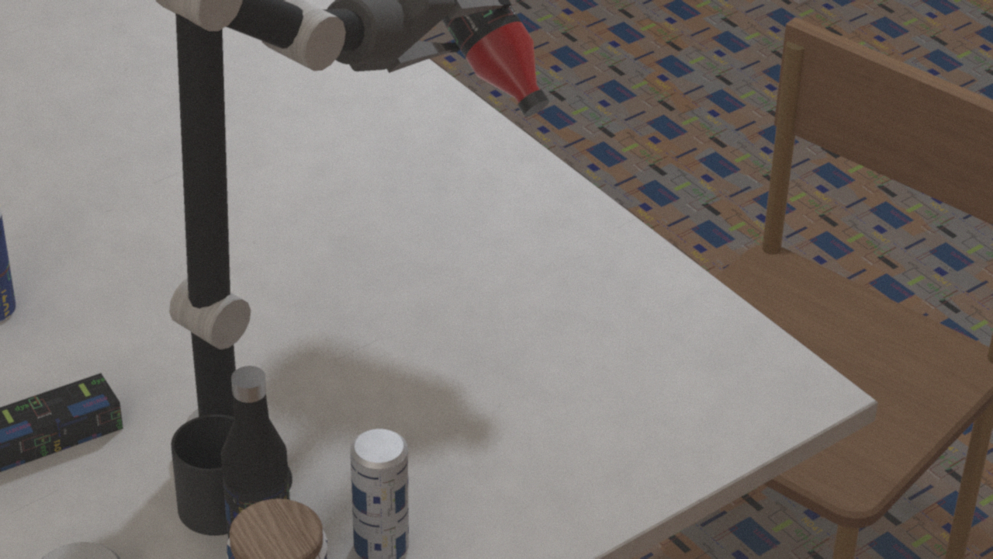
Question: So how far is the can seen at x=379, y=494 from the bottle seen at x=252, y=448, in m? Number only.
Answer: 0.13

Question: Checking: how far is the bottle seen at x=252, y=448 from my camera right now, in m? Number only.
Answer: 1.97

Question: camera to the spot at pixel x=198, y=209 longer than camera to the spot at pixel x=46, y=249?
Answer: no

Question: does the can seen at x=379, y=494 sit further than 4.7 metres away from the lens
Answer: no

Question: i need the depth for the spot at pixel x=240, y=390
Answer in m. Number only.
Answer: 1.93

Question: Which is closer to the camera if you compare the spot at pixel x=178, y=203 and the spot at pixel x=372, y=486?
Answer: spot at pixel x=372, y=486

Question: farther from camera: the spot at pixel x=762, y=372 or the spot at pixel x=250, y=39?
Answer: spot at pixel x=250, y=39

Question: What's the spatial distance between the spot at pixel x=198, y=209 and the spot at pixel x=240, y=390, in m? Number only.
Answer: 0.18

